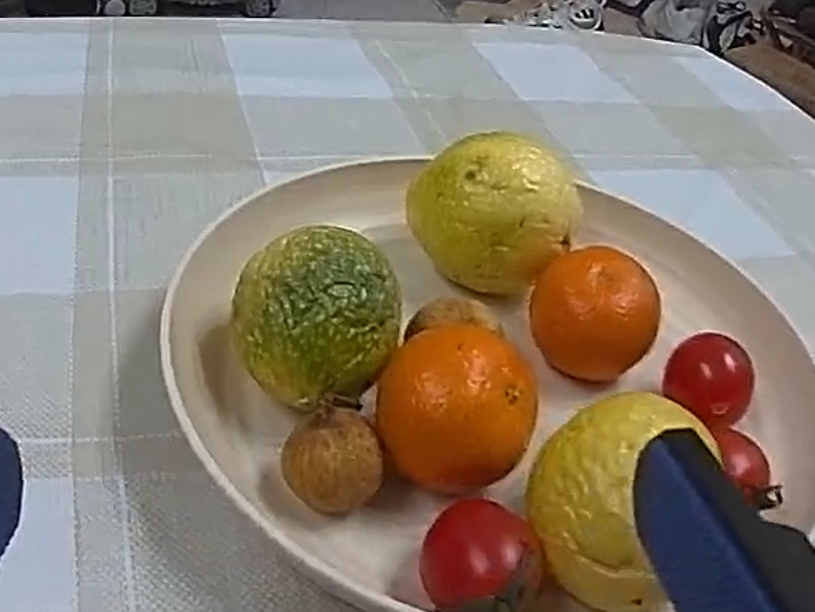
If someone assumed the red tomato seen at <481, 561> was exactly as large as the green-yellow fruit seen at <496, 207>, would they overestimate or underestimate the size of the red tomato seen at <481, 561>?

overestimate

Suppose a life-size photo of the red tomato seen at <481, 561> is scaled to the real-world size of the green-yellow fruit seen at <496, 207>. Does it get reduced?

no

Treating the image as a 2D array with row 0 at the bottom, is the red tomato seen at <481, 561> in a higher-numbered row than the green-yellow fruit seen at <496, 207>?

no

